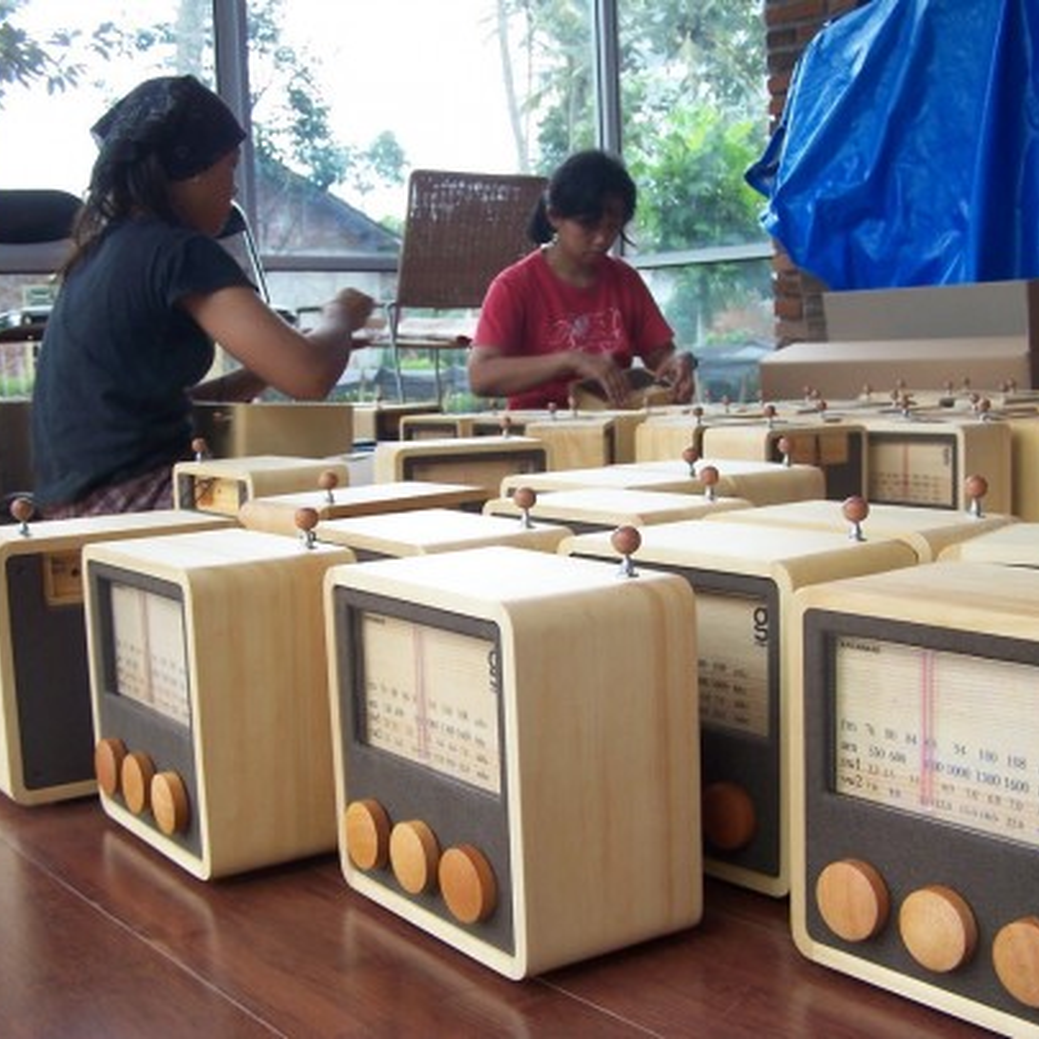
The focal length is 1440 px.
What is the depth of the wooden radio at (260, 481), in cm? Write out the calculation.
Endpoints: (173, 491), (348, 480)
True size: about 15.0 cm
Apparent size = sqrt((348 - 173)^2 + (491 - 480)^2) = 175 px
Distance from the camera = focal length * true size / apparent size = 1440 * 15.0 / 175 = 123.4 cm
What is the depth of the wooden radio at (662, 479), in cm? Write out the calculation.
Endpoints: (505, 477), (825, 487)
True size: about 23.2 cm
Apparent size = sqrt((825 - 505)^2 + (487 - 477)^2) = 320 px
Distance from the camera = focal length * true size / apparent size = 1440 * 23.2 / 320 = 104.4 cm
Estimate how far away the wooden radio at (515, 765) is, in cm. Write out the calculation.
Endpoints: (512, 548), (512, 979)
True size: about 18.5 cm
Apparent size = 979 - 548 = 431 px
Distance from the camera = focal length * true size / apparent size = 1440 * 18.5 / 431 = 61.8 cm
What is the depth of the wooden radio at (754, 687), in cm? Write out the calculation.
Endpoints: (775, 524), (775, 897)
True size: about 17.8 cm
Apparent size = 897 - 524 = 373 px
Distance from the camera = focal length * true size / apparent size = 1440 * 17.8 / 373 = 68.7 cm
